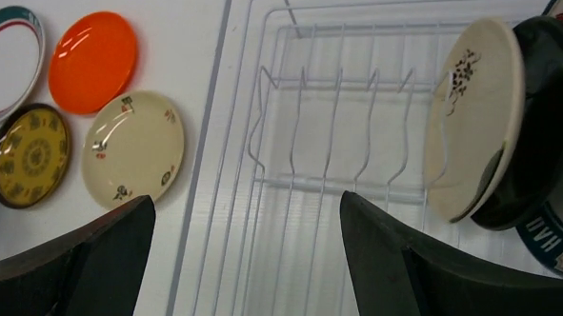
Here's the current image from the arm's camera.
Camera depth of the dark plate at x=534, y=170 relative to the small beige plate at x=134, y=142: closer.
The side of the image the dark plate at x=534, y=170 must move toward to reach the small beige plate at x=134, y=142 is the left.
